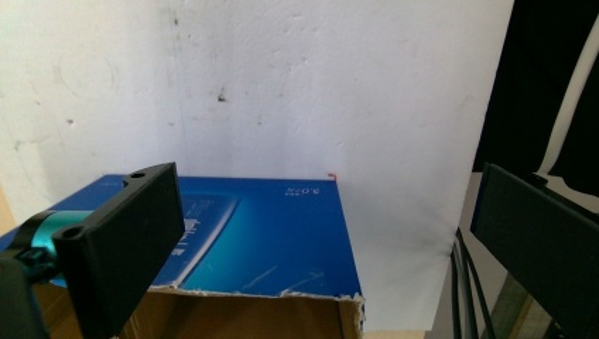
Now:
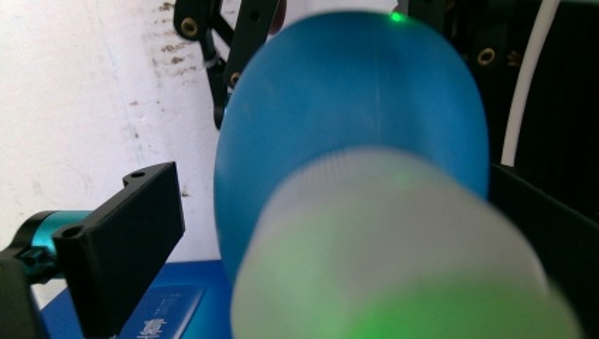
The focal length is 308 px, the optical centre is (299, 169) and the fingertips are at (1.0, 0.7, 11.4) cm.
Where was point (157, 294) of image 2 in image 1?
[187, 200]
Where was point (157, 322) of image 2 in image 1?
[191, 221]
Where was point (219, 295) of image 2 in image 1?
[255, 206]
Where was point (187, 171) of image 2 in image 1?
[228, 71]
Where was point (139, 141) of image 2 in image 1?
[178, 30]
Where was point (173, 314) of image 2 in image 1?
[206, 216]
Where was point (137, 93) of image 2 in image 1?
out of view
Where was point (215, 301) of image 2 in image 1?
[251, 210]
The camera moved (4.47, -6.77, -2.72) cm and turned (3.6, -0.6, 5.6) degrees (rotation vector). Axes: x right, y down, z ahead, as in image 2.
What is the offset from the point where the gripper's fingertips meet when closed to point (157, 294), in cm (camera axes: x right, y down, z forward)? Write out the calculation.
Match in image 1: (187, 200)
Lens distortion: small
With the camera's turn undone = (187, 200) rotated by (-3.6, 0.6, -5.6) degrees = (194, 230)
Parallax in y = 230 − 294 = -64 px
Pixels from centre = 230 − 169 = 61 px
Depth = (focal length × move down − pixels from centre × move ahead) / parallax = (308 × (-6.77) − 61 × (-2.72)) / (-64) = (-2085.16 − (-165.92)) / (-64) = -1919.24 / (-64) = 30.0 cm
Right of the camera ≈ -14.0 cm
Down from the camera ≈ 12.3 cm
Offset = (right, down, depth) − fingertips = (-14.0, 12.3, 30.0) − (1.0, 0.7, 11.4) = (-15.0, 11.6, 18.6) cm
Would the fingertips close on that exact spot? no
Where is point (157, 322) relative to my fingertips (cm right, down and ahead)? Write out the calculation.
Match in image 1: (191, 221)
Lens distortion: small
With the camera's turn undone = (191, 221) rotated by (-3.6, 0.6, -5.6) degrees = (200, 251)
Parallax in y = 251 − 322 = -71 px
Pixels from centre = 251 − 169 = 82 px
Depth = (focal length × move down − pixels from centre × move ahead) / parallax = (308 × (-6.77) − 82 × (-2.72)) / (-71) = (-2085.16 − (-223.04)) / (-71) = -1862.12 / (-71) = 26.2 cm
Right of the camera ≈ -12.3 cm
Down from the camera ≈ 13.1 cm
Offset = (right, down, depth) − fingertips = (-12.3, 13.1, 26.2) − (1.0, 0.7, 11.4) = (-13.3, 12.4, 14.8) cm
Would the fingertips close on that exact spot? no
